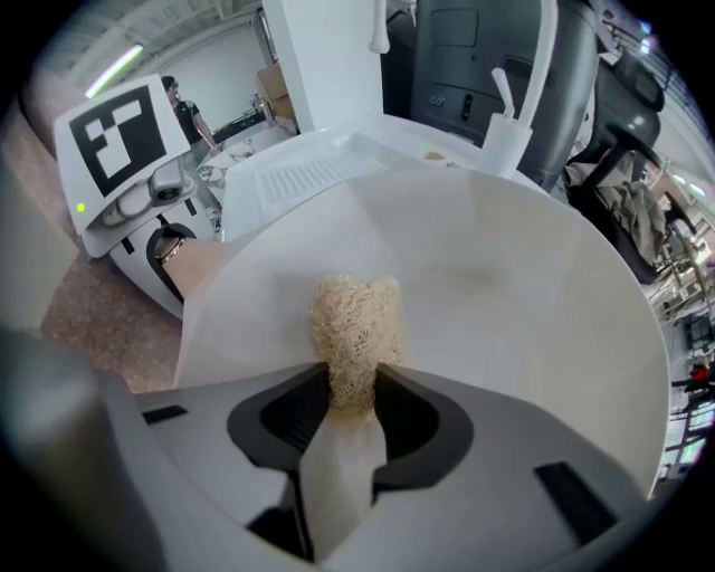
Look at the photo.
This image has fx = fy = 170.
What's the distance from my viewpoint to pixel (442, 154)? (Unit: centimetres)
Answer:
26.4
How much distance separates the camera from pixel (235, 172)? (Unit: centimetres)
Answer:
32.4
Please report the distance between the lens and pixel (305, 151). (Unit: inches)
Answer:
14.7
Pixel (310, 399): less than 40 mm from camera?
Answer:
no
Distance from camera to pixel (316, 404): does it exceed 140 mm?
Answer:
no
